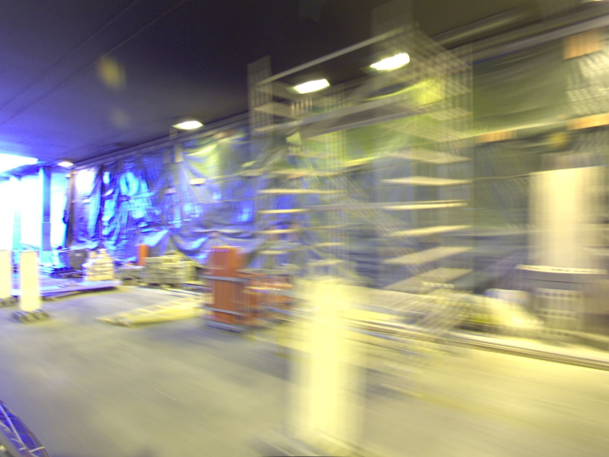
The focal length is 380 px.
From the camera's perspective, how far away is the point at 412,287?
6.74 m

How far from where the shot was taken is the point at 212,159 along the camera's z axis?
1066 cm

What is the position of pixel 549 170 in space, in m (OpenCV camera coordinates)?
(3.54, -0.81, 5.47)

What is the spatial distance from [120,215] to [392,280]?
1087cm

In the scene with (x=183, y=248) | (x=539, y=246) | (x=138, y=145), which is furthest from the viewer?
(x=138, y=145)

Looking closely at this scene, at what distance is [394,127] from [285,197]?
5783 mm

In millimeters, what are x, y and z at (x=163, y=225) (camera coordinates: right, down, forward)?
(-4493, -97, 12137)

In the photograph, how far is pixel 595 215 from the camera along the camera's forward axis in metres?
5.07

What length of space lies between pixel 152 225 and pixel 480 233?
400 inches

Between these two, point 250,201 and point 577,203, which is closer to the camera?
point 577,203

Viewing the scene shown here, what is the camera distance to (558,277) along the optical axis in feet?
16.4

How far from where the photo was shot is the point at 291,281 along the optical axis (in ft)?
25.7

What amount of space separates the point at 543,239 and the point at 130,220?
41.2ft

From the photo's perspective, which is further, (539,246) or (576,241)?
(539,246)

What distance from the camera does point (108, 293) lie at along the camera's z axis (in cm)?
978

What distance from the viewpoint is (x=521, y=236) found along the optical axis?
5709mm

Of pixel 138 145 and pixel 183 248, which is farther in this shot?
pixel 138 145

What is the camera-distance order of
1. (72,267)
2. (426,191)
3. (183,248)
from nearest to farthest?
(426,191) → (183,248) → (72,267)

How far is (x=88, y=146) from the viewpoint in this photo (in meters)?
13.2

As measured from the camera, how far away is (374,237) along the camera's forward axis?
733cm

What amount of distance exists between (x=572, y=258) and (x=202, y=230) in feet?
28.7

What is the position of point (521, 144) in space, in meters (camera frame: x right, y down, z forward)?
(3.31, -1.25, 5.78)

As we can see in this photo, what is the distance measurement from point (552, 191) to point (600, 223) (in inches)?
27.7
